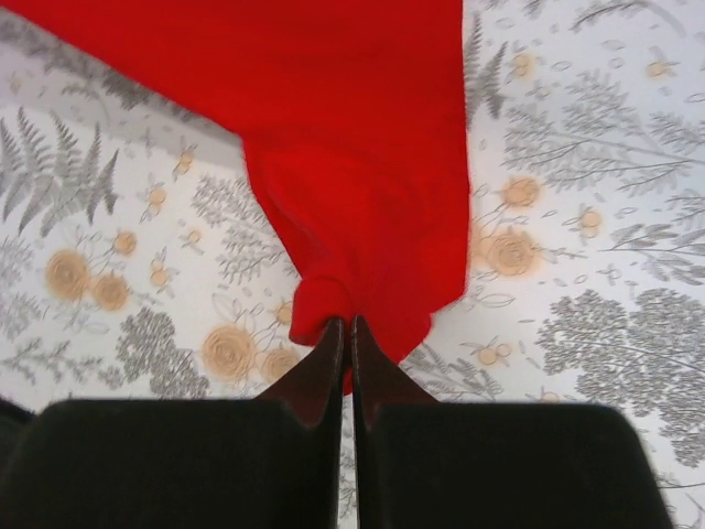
(1) I'm wondering how far the point at (670, 144) is from the point at (477, 388). Answer in mm.
Solution: Estimated: 189 mm.
(2) Tell me how far into the scene the point at (509, 319) sits, measured from the camera. Answer in mm.
Solution: 276 mm.
(3) How far is the point at (477, 388) from where the picture was taken, in mm?
Solution: About 280 mm.
(4) i need the depth for the point at (670, 144)
Answer in mm.
Solution: Looks like 258 mm.
(5) Report the depth value at the point at (136, 67). Answer in mm.
Solution: Somewhere near 282 mm.
(6) Need to know how much deeper the point at (348, 44) is than the point at (438, 486). Answer in mm.
Solution: by 248 mm
(7) Find the distance between the point at (356, 160) and the camera. Answer in mm.
Solution: It's 277 mm away.
(8) Roughly how far is the point at (509, 319) from the point at (438, 486) in the actual scene, in mm?
Solution: 264 mm or so.
